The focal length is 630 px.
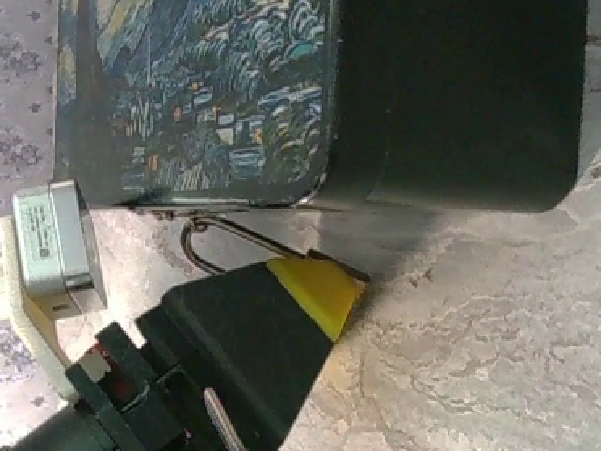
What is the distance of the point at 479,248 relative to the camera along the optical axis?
0.202m

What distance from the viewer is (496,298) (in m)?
0.195

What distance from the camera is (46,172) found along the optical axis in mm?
739

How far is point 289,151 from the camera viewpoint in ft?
0.396

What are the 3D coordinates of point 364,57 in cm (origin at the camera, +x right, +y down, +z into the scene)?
(1.1, -2.9, 11.4)

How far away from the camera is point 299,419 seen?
280 mm

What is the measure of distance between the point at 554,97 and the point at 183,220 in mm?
273

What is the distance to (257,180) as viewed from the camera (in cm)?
13.1

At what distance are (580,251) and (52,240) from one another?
16.6cm

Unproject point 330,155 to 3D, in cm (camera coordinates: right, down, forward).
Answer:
(0.5, -1.2, 10.9)

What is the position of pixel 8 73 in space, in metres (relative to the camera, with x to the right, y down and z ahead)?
(-0.344, -0.179, 0.734)

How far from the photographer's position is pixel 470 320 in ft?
0.667

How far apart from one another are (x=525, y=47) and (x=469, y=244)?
7.3cm

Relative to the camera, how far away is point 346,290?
23.2 centimetres

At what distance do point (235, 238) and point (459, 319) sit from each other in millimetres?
159

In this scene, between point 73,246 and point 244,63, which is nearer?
point 244,63

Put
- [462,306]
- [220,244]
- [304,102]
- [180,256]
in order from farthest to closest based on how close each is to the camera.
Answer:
[180,256]
[220,244]
[462,306]
[304,102]

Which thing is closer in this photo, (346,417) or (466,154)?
(466,154)

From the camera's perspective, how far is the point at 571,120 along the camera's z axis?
0.167 metres

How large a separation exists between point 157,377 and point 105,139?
105mm

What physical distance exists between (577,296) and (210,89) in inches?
4.39

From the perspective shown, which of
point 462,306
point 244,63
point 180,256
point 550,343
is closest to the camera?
point 244,63
